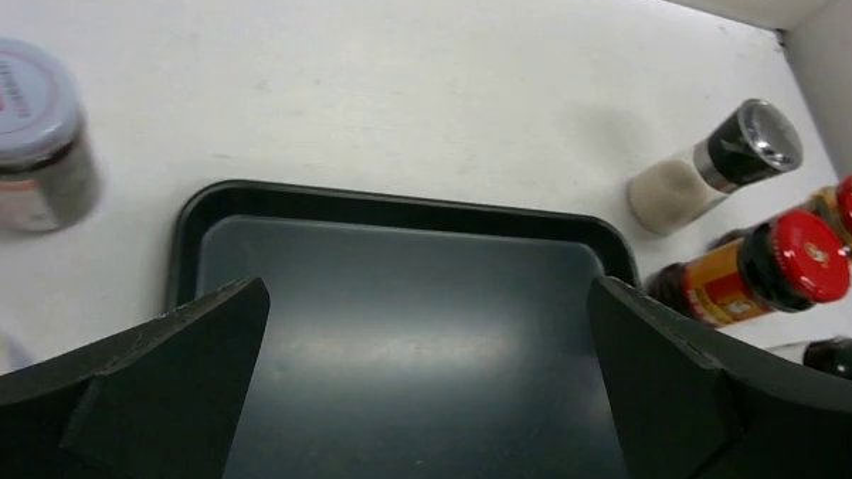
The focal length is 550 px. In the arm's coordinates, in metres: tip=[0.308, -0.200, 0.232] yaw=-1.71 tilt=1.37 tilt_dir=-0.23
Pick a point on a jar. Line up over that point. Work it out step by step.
Jar: pixel (48, 175)
Where the gripper would land: (288, 409)
Error right in the picture ≈ -0.138 m
Error up in the picture ≈ 0.092 m
Picture right, in the arm's axes = (cos(yaw), sin(yaw)) = (cos(-1.71), sin(-1.71)) = (-0.139, -0.990)
Picture up, in the arm's axes = (-sin(yaw), cos(yaw)) = (0.990, -0.139)
Move = error right × picture right + error up × picture up = -0.138 × (-0.139, -0.990) + 0.092 × (0.990, -0.139) = (0.110, 0.124) m
Target = tip + move = (0.308, -0.200) + (0.110, 0.124) = (0.418, -0.076) m
Distance to move = √(0.110² + 0.124²) = 0.166 m
Lined up before the move (within 0.02 m)? 0.166 ≥ 0.02, so no
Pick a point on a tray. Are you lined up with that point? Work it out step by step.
Tray: pixel (427, 418)
Where the gripper would land: (288, 409)
Error right in the picture ≈ 0.089 m
Error up in the picture ≈ 0.000 m
Picture right, in the arm's axes = (cos(yaw), sin(yaw)) = (cos(-1.71), sin(-1.71)) = (-0.139, -0.990)
Picture up, in the arm's axes = (-sin(yaw), cos(yaw)) = (0.990, -0.139)
Move = error right × picture right + error up × picture up = 0.089 × (-0.139, -0.990) + 0.000 × (0.990, -0.139) = (-0.012, -0.088) m
Target = tip + move = (0.308, -0.200) + (-0.012, -0.088) = (0.296, -0.288) m
Distance to move = √((-0.012)² + (-0.088)²) = 0.089 m
Lined up (within 0.02 m)? 0.089 ≥ 0.02, so no
